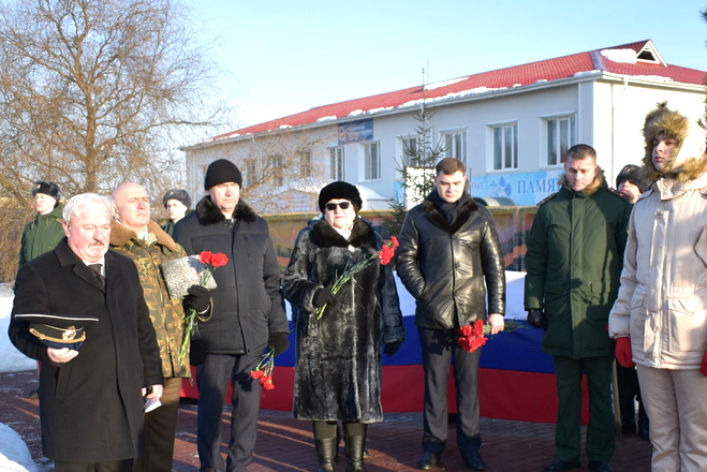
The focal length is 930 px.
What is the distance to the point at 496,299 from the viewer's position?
629cm

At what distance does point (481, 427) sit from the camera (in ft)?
25.9

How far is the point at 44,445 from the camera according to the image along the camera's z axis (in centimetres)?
415

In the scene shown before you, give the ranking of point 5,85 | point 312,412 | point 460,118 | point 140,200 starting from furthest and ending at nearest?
point 460,118 → point 5,85 → point 312,412 → point 140,200

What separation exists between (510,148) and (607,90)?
4434mm

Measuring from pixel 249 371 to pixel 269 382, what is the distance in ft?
0.48

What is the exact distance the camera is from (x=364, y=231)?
610 cm

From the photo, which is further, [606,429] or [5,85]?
[5,85]

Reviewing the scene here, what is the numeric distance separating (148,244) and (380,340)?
1.80 m

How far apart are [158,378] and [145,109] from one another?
17966mm

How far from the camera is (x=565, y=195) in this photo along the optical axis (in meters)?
6.26

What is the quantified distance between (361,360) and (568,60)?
31160 mm

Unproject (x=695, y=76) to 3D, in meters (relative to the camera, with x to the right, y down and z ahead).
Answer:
(12.29, -5.69, 34.04)

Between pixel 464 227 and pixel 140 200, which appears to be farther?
pixel 464 227

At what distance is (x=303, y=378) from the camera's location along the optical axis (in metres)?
6.03

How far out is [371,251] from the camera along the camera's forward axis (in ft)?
19.9

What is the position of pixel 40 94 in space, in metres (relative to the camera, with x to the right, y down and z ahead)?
(-7.00, -3.13, 21.02)

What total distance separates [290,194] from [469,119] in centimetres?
990

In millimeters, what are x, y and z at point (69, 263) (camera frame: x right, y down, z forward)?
(-1262, 123, 4122)

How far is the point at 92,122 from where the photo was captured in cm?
2139

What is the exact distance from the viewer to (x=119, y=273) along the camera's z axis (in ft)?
14.2

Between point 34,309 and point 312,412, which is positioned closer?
point 34,309

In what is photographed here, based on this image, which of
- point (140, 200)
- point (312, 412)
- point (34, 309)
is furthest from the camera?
point (312, 412)
